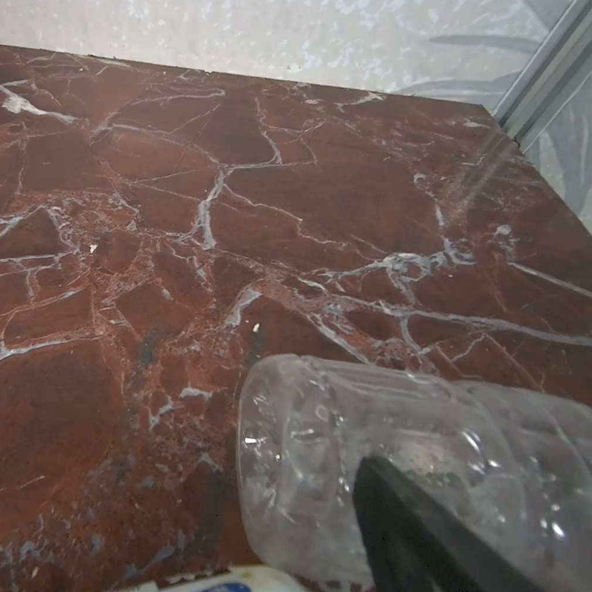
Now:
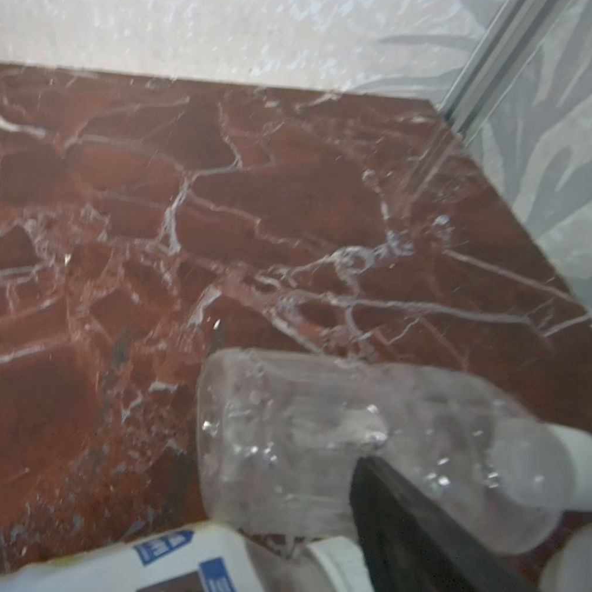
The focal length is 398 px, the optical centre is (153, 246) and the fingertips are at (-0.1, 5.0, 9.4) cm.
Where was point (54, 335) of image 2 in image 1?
[76, 328]
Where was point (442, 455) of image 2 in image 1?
[555, 498]
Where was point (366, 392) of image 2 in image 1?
[455, 414]
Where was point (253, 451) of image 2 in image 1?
[321, 478]
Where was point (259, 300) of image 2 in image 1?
[303, 304]
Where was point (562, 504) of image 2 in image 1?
out of view
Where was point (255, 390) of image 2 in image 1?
[321, 405]
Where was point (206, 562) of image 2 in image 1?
out of view
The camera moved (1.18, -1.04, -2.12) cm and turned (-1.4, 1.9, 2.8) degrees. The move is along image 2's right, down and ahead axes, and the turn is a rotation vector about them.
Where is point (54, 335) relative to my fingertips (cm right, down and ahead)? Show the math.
Same point in image 1: (76, 328)
Lens distortion: small
Without the rotation = (76, 328) rotated by (1.4, -1.9, -2.8) degrees = (67, 322)
Parallax in x = 67 - 54 = 13 px
Pixels from centre = 67 - 153 = -86 px
Depth = (focal length * move right - pixels from centre * move ahead) / parallax = (398 * 1.18 - (-86) * (-2.12)) / 13 = (469.64 - 182.32) / 13 = 287.32 / 13 = 22.1 cm
Right of the camera ~ -5.5 cm
Down from the camera ~ 4.6 cm
Offset = (right, down, depth) - fingertips = (-5.5, 4.6, 22.1) - (-0.1, 5.0, 9.4) = (-5.4, -0.4, 12.7) cm
Would the fingertips close on that exact spot? no
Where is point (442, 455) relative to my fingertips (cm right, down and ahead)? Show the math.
Same point in image 1: (555, 498)
Lens distortion: small
Without the rotation = (555, 498) rotated by (1.4, -1.9, -2.8) degrees = (535, 458)
Parallax in x = 535 - 442 = 93 px
Pixels from centre = 535 - 153 = 382 px
Depth = (focal length * move right - pixels from centre * move ahead) / parallax = (398 * 1.18 - 382 * (-2.12)) / 93 = (469.64 - (-809.84)) / 93 = 1279.48 / 93 = 13.8 cm
Right of the camera ~ 10.1 cm
Down from the camera ~ 6.8 cm
Offset = (right, down, depth) - fingertips = (10.1, 6.8, 13.8) - (-0.1, 5.0, 9.4) = (10.2, 1.8, 4.4) cm
Would the fingertips close on that exact spot? no
